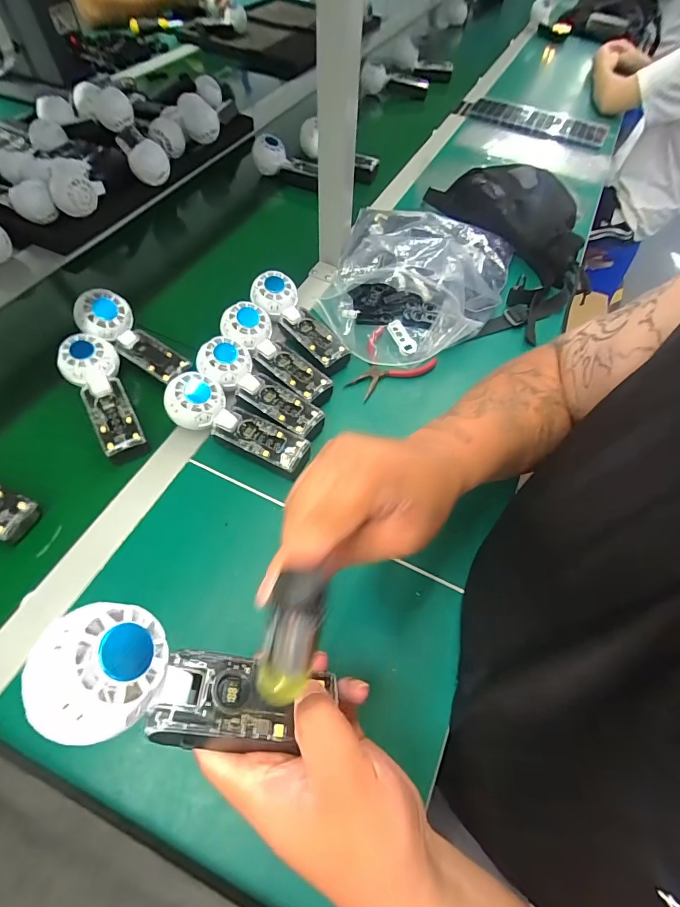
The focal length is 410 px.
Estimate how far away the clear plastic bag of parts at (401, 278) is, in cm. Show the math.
Opposite edges: (318, 302), (501, 302)
Actual span ~ 26.4 cm
Apparent span = 501 - 318 = 183 px
Distance from the camera = focal length * actual span / apparent span = 410 * 26.4 / 183 = 59.1 cm
